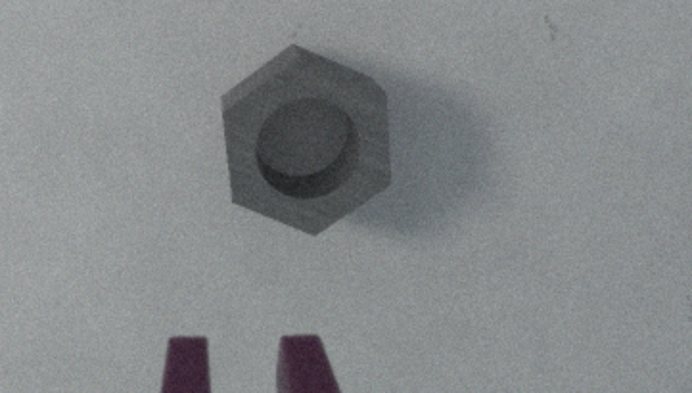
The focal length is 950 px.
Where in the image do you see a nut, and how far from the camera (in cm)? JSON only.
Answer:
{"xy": [326, 184], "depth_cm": 20.0}

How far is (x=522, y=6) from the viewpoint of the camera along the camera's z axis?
0.21 m

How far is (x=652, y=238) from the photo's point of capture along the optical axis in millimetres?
226

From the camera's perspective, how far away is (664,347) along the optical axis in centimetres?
23.5

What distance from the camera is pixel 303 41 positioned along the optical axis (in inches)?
7.95

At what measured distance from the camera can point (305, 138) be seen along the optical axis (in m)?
0.21
